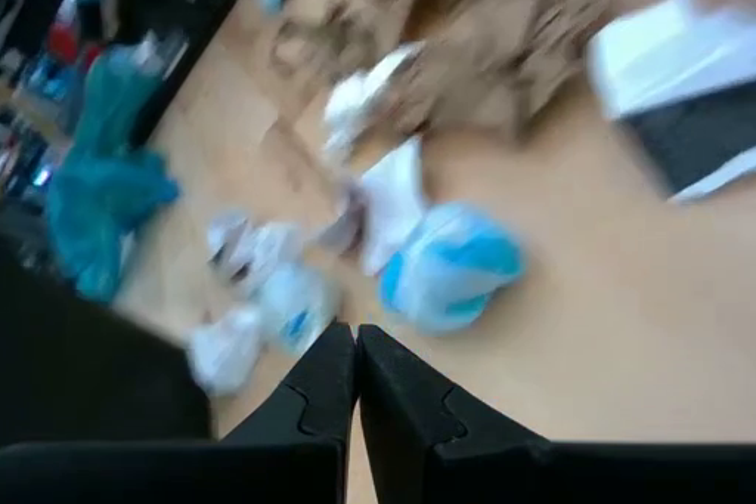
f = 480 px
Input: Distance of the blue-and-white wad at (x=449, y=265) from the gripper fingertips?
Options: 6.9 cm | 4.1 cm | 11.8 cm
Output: 6.9 cm
